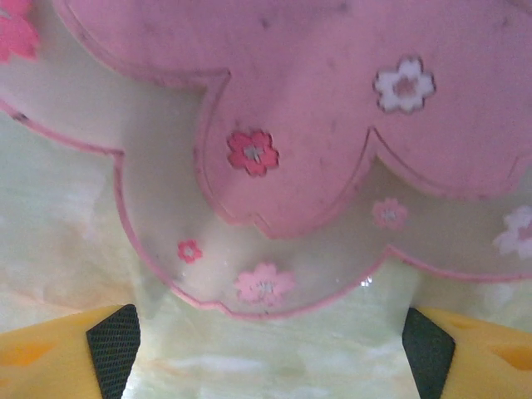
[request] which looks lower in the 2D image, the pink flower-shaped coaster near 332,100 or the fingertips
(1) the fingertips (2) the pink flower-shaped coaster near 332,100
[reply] 1
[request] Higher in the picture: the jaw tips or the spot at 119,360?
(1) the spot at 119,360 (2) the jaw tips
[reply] 2
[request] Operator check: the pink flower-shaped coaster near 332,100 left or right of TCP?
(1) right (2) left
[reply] 1
